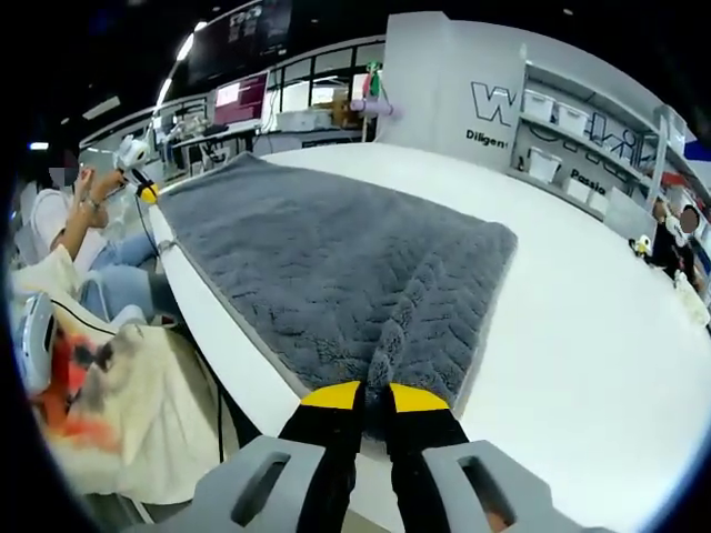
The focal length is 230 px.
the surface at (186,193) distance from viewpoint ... 36.9 centimeters
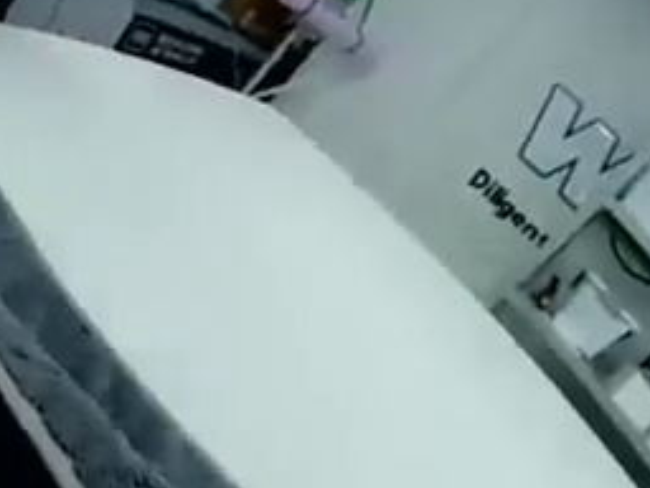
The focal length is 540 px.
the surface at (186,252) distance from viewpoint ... 43.6 centimeters
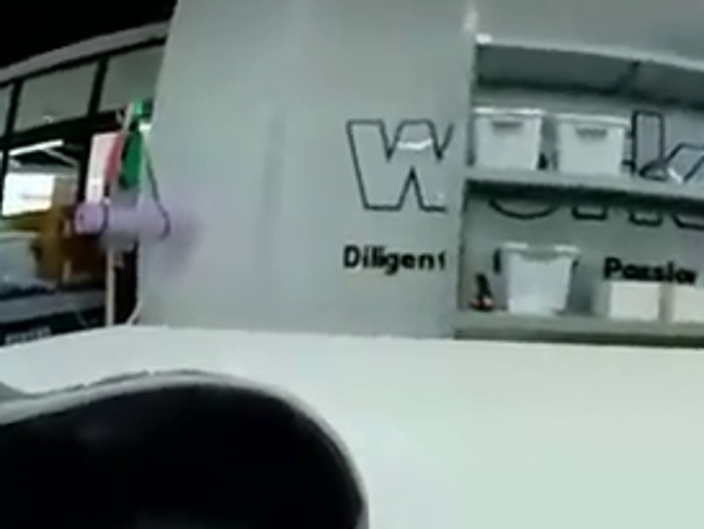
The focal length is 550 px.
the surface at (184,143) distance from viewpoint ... 276.0 centimeters
